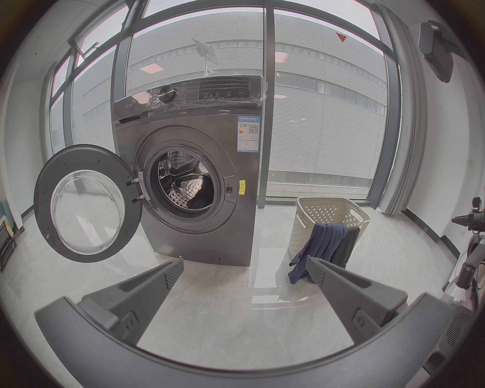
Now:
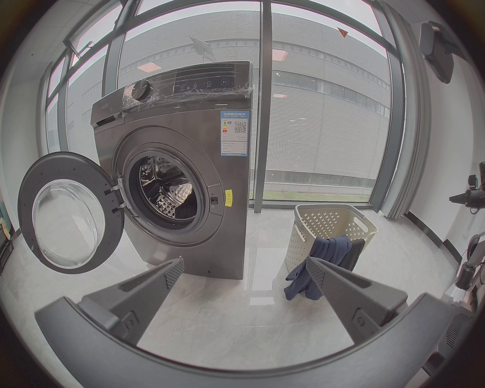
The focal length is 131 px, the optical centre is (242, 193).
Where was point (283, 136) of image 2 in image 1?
[285, 135]
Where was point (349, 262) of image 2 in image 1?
[346, 248]
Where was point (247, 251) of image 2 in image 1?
[253, 242]
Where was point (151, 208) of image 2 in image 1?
[167, 199]
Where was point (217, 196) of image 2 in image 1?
[232, 186]
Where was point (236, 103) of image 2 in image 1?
[250, 110]
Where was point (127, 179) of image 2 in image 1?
[148, 172]
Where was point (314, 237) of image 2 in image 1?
[313, 222]
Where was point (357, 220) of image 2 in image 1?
[353, 212]
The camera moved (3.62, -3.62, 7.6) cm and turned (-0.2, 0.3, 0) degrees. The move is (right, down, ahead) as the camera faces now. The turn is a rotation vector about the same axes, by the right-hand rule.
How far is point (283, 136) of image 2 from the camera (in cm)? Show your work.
In image 1: (285, 135)
Lens distortion: small
Without the rotation = (285, 135) rotated by (0.2, -0.3, 0) degrees = (284, 135)
Parallax in x = 284 − 283 = 1 px, too small to triangulate
Depth by eye ≈ 102.4 cm
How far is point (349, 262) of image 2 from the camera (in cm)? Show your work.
In image 1: (346, 248)
Lens distortion: too large to triangulate
Depth by eye ≈ 40.7 cm
